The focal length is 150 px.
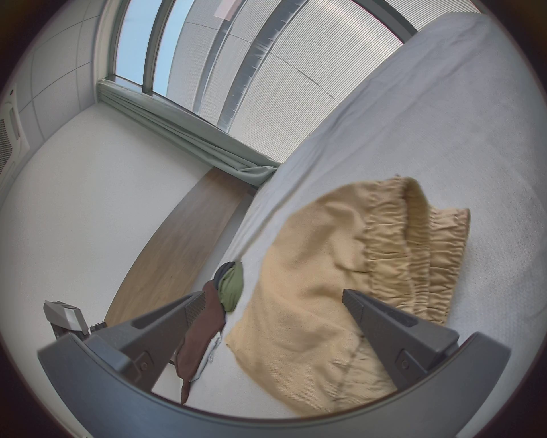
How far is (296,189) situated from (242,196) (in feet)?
2.995

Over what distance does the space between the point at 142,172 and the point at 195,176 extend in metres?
0.458

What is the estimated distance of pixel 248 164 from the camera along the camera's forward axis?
1.141 metres

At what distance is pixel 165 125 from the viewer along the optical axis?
38.25 inches

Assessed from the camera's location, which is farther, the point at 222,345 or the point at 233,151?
the point at 233,151

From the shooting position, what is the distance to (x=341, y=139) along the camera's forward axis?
342 millimetres

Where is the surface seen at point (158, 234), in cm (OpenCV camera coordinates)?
(-75.1, 10.1, 81.5)

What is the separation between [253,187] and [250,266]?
1056 millimetres

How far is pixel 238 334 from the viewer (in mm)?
162

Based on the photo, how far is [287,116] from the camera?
868 mm

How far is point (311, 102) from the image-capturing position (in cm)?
75.8

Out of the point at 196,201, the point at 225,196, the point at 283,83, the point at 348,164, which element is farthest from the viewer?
the point at 225,196

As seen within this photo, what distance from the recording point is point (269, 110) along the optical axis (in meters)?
0.867

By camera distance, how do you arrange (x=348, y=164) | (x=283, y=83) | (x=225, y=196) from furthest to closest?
(x=225, y=196) > (x=283, y=83) > (x=348, y=164)

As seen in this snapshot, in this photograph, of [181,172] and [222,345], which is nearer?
[222,345]

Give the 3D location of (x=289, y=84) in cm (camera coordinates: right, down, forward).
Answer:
(10.1, -82.5, 70.9)

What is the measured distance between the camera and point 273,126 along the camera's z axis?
0.945 meters

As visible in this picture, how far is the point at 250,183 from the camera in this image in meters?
1.247

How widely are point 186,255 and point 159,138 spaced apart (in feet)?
3.930

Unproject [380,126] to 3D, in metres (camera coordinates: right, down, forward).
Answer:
(0.199, -0.170, 0.206)

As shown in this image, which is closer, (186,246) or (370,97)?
(370,97)

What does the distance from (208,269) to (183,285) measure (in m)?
0.194

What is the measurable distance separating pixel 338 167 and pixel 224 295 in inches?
16.56
